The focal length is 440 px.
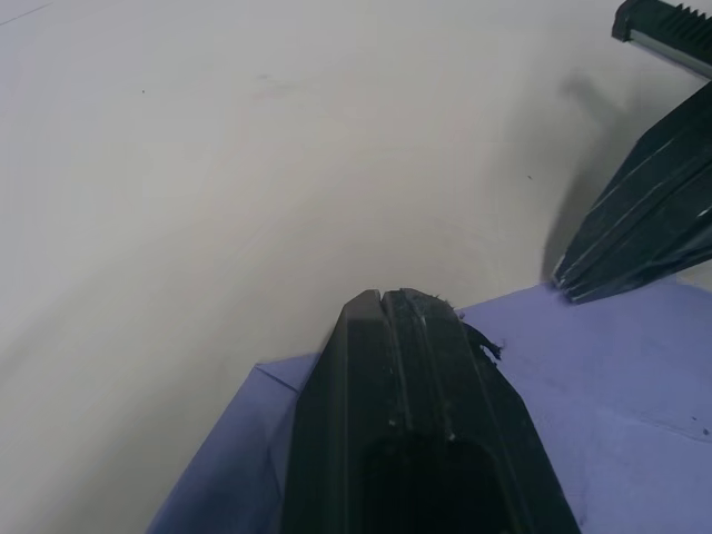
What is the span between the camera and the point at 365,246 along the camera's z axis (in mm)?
111

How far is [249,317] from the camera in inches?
3.84

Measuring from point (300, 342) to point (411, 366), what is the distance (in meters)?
0.038

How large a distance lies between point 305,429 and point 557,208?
3.79 inches

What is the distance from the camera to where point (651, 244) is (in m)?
0.091

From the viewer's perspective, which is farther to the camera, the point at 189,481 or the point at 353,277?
the point at 353,277

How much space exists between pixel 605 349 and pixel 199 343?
0.089 meters

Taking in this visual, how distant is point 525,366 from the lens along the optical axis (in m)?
0.093

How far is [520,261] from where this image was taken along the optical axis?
114mm

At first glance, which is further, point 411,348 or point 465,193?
point 465,193

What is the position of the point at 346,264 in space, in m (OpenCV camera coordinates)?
(-0.002, 0.000, 0.107)

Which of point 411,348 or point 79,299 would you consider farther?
point 79,299

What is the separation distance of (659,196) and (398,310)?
63 millimetres

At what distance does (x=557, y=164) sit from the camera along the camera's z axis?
132 mm

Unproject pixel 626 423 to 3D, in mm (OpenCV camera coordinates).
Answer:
(54, 31, 87)

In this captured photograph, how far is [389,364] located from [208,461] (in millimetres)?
39

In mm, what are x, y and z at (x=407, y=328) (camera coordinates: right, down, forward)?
(8, 10, 70)

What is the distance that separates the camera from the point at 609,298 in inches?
4.09

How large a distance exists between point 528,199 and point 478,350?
7.0 centimetres

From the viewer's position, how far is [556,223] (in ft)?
0.396

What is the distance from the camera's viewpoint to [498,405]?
0.062 m
